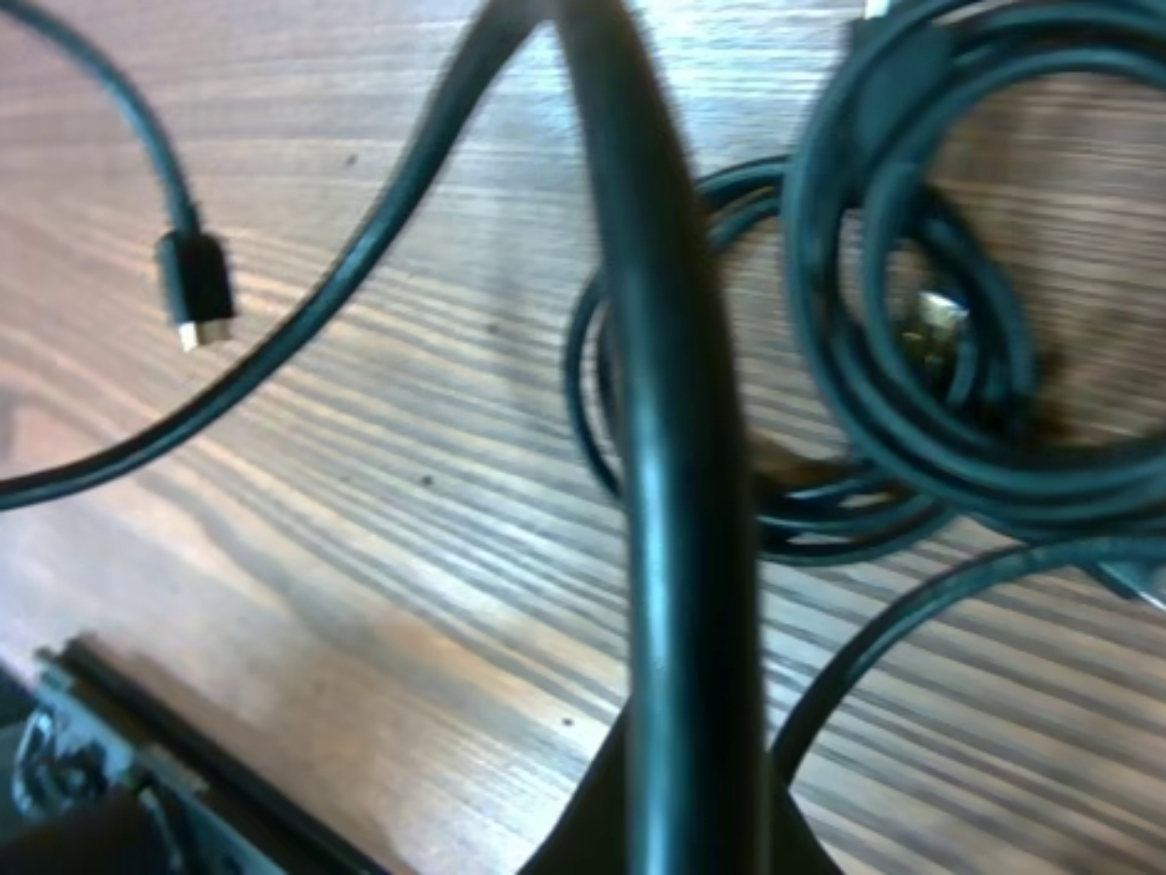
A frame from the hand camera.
<question>How long is the small plug at (192, 264) (mm)? Reply in plain English.</question>
<answer>26 millimeters.</answer>
<question>What is the depth value of the small plug at (192, 264) (mm)? Reply in plain English.</question>
<answer>Roughly 187 millimeters from the viewpoint.</answer>
